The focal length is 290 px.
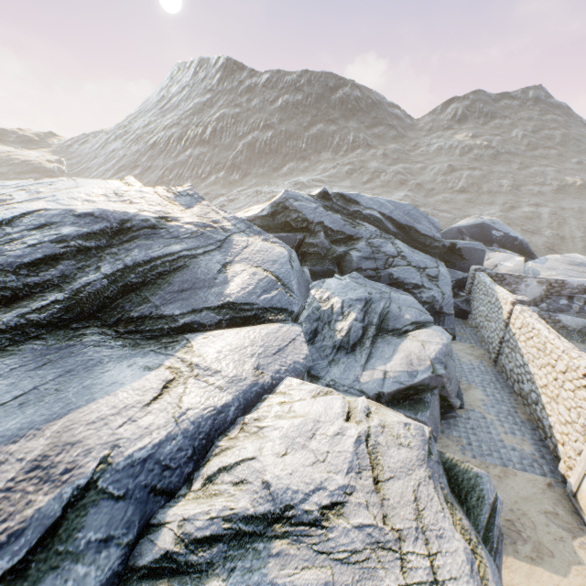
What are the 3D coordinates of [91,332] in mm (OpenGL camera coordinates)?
(-5198, -1025, -7543)

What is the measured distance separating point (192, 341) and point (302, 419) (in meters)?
3.98

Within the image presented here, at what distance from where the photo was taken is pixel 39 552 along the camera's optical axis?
3.69 metres

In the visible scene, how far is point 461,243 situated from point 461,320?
219 inches

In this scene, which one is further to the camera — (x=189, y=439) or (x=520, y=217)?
(x=520, y=217)

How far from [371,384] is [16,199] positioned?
13.8m

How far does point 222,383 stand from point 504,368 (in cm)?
1243

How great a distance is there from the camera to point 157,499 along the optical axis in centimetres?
457

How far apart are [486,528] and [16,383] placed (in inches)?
355

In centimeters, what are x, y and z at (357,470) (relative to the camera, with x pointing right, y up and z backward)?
(98, -268, -444)

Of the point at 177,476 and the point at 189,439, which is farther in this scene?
the point at 189,439

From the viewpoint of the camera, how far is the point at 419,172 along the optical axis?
68.2 metres

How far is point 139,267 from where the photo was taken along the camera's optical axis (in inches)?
363

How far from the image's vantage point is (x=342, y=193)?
20.0m

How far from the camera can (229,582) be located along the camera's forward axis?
3.59 m

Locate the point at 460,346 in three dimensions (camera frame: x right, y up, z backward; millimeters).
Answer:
(8577, -2749, -15039)

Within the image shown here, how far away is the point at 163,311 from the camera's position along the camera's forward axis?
28.2 ft

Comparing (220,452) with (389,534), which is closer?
(389,534)

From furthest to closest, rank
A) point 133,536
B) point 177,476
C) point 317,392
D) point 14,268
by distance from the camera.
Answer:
1. point 14,268
2. point 317,392
3. point 177,476
4. point 133,536

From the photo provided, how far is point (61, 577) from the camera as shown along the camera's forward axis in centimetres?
359

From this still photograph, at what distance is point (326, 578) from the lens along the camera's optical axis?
3.49 meters

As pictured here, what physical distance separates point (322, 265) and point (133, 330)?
11206mm

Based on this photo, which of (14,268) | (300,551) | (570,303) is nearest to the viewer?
(300,551)
